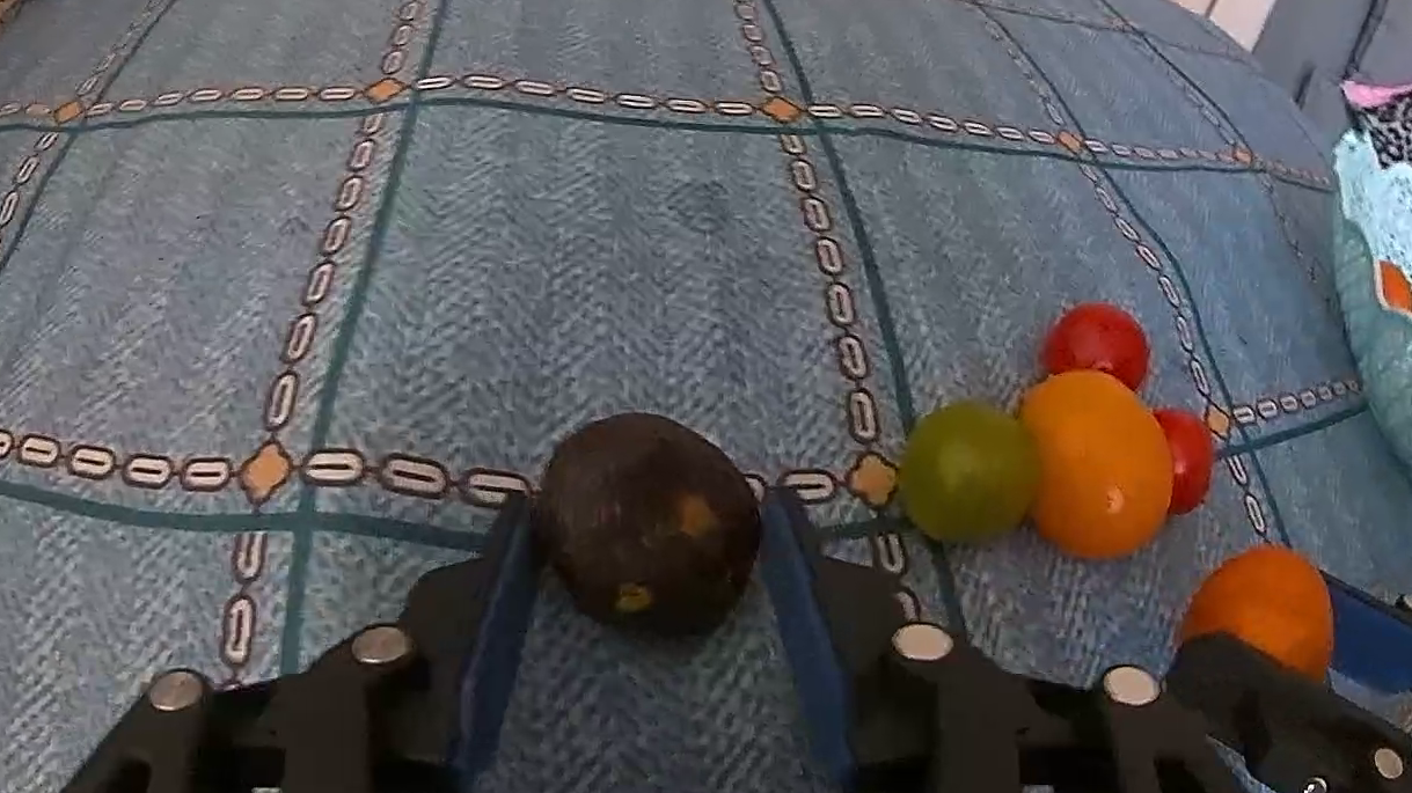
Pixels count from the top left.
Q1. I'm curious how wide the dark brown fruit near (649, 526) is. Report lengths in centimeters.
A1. 3.6 cm

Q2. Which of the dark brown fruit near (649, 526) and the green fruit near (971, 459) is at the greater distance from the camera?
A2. the green fruit

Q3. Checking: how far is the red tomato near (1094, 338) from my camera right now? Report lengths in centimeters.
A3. 15.2 cm

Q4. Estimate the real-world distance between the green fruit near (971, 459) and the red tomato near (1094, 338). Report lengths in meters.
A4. 0.060 m

